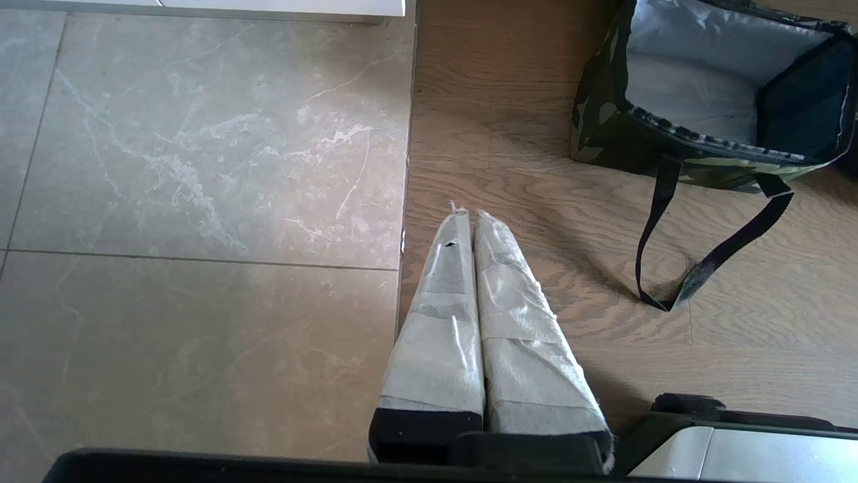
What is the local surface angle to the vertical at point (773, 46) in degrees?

6

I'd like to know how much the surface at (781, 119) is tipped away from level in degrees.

89

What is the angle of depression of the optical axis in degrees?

77

